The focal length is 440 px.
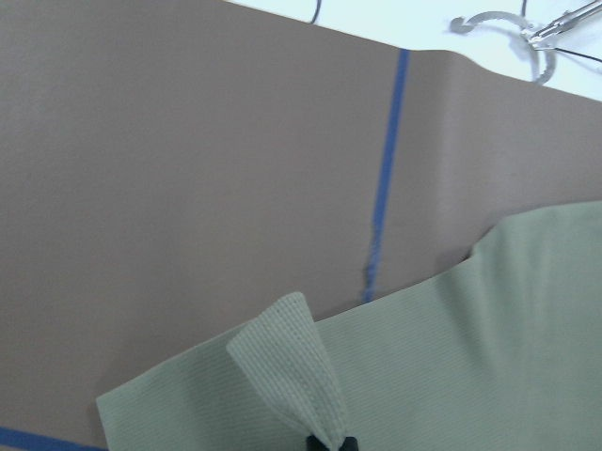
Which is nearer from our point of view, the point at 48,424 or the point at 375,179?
the point at 48,424

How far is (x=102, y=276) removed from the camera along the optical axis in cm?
30.3

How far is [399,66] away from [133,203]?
0.254 meters

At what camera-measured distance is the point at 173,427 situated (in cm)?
27.7

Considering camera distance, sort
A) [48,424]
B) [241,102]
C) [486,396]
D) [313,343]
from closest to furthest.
[313,343], [48,424], [486,396], [241,102]

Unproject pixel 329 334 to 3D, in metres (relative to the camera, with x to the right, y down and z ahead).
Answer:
(0.020, 0.075, 0.311)

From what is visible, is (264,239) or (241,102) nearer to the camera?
(264,239)

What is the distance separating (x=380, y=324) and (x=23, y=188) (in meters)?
0.274

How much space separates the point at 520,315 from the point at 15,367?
0.355m

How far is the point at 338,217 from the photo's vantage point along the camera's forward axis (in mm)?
341

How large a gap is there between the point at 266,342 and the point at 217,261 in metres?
0.147

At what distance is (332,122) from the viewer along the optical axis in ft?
1.189

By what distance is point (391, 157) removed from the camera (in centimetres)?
36.2

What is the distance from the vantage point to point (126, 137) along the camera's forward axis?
0.332 m

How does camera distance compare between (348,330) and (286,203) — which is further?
(286,203)

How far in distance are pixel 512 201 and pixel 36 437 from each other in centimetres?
39.1

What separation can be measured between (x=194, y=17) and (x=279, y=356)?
1.005ft

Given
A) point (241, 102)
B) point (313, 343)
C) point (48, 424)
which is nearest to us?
point (313, 343)

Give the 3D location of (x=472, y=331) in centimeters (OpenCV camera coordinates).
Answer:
(12.5, 7.6, 32.1)

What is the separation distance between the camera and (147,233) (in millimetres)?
315

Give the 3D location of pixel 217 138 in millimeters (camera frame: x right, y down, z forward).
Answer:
(-66, -70, 343)

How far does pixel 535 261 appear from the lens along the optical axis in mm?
347

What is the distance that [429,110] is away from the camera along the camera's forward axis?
1.235 feet
